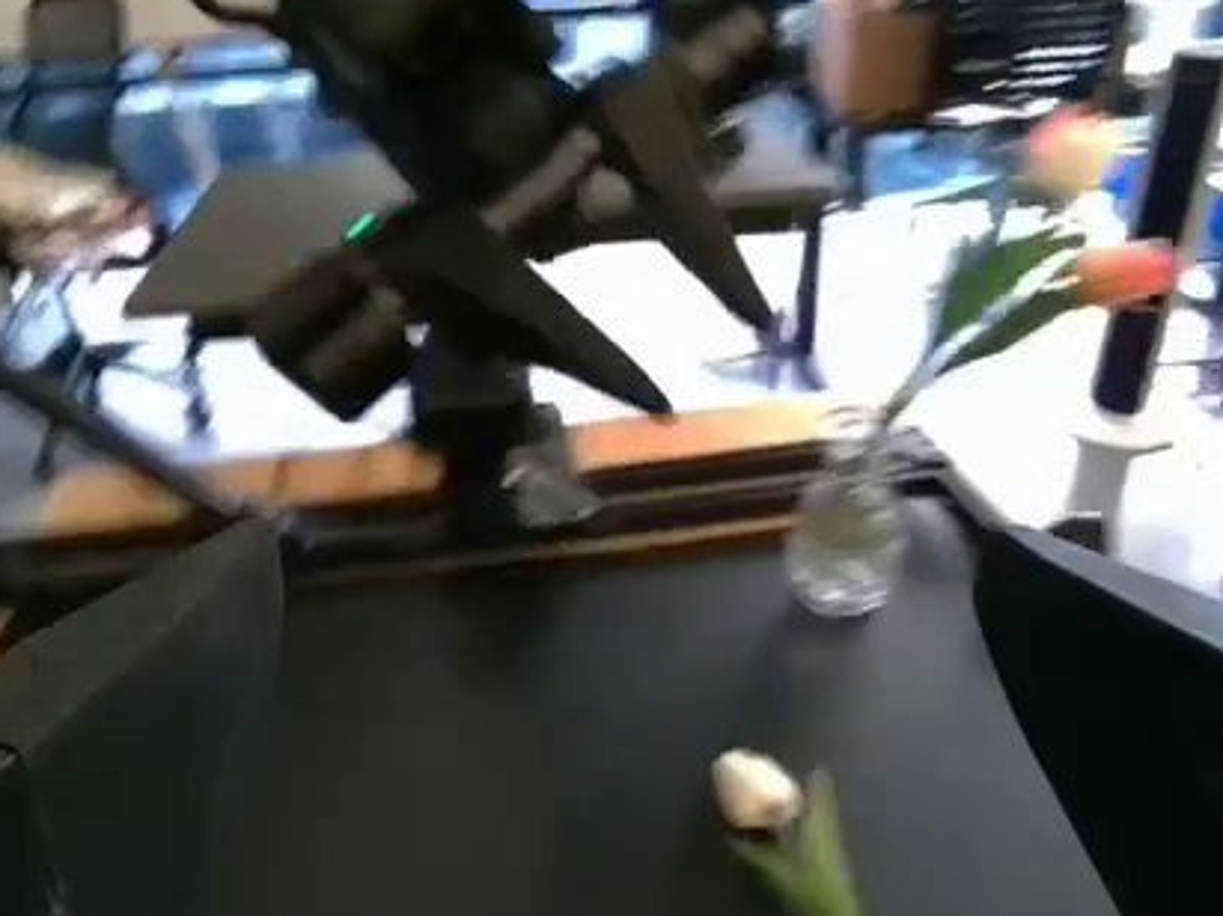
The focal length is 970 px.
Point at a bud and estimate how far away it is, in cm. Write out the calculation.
Position in the image: (760, 795)
Endpoints: (712, 789), (801, 789)
Size in pixels = 801 − 712 = 89 px
Real size ≈ 4.7 cm
Depth = focal length × real size / size in pixels = 970 × 4.7 / 89 = 51.2 cm
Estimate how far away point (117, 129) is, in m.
2.673
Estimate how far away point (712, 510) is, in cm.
75.0
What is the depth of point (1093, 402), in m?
2.561
